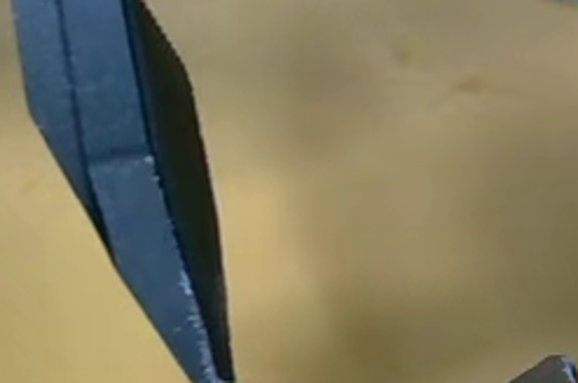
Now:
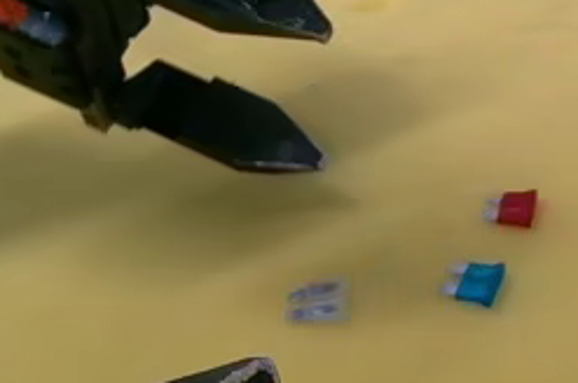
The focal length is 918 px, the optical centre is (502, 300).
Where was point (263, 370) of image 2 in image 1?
on the gripper
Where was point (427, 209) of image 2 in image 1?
out of view
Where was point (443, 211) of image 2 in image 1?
out of view
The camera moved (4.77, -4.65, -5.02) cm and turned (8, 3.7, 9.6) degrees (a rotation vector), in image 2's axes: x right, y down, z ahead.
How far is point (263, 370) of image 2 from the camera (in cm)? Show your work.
Match in image 1: it moves with the camera, so can't triangulate
Depth by eye ≈ 10.0 cm
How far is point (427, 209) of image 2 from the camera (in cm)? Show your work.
Match in image 1: out of view, so can't triangulate
Depth by eye ≈ 31.6 cm
